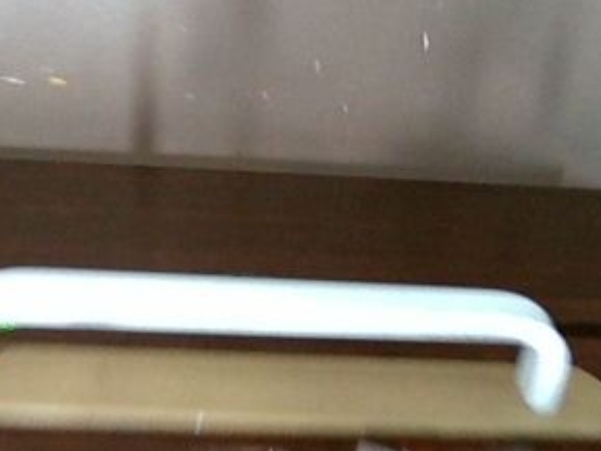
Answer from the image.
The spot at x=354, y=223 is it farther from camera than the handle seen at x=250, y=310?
yes
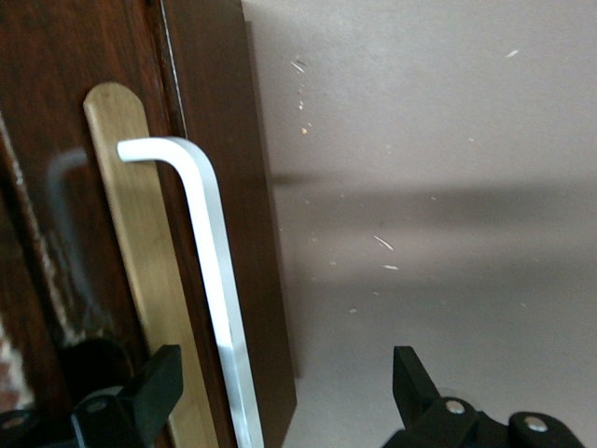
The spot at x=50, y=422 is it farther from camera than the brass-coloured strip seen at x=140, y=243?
no
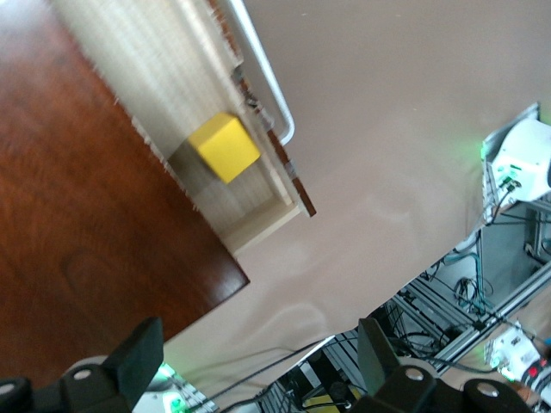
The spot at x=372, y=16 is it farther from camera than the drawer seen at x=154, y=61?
yes
